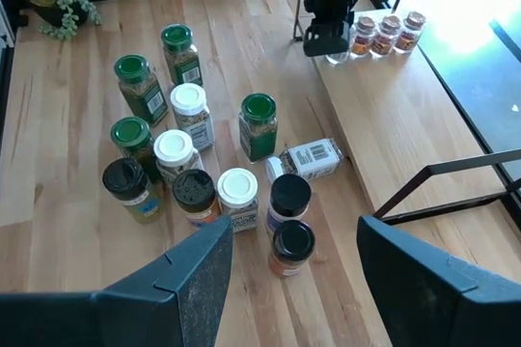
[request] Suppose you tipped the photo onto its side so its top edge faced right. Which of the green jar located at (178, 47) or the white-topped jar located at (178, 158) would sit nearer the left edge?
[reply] The white-topped jar.
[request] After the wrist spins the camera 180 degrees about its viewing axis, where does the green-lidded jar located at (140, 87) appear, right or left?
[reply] Right.
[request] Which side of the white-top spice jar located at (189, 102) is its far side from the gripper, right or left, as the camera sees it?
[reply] Left.
